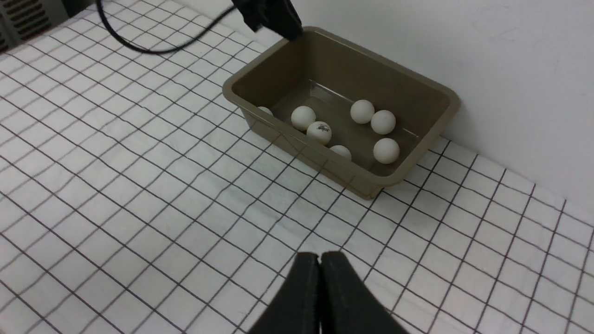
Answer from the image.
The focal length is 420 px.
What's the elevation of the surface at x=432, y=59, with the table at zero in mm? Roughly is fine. 135
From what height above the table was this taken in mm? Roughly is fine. 504
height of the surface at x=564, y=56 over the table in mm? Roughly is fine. 213
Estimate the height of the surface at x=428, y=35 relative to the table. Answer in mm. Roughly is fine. 168
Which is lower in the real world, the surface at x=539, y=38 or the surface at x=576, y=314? surface at x=576, y=314
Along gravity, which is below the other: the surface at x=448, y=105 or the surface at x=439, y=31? surface at x=448, y=105
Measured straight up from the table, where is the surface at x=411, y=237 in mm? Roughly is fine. 0
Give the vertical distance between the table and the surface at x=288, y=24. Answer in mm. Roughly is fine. 227
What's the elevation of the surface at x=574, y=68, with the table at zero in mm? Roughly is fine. 204
